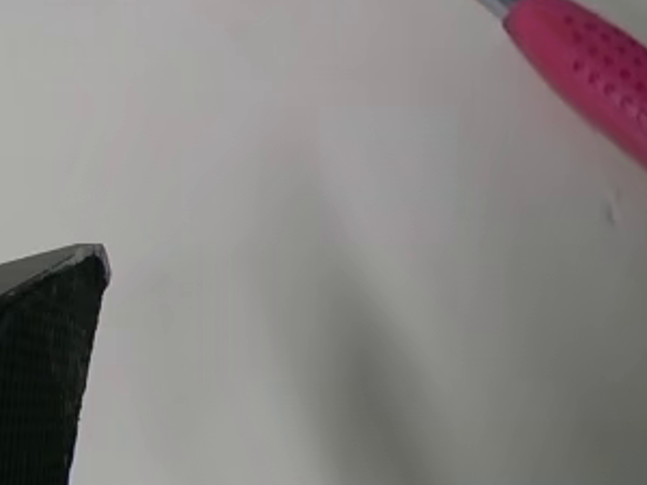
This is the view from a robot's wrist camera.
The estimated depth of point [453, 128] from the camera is 19 centimeters.
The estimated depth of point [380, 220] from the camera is 18 centimeters.
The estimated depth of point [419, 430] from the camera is 17 centimeters.
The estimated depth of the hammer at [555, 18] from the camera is 19 centimeters.
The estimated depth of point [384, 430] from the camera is 17 centimeters.
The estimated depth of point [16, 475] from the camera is 7 centimeters.
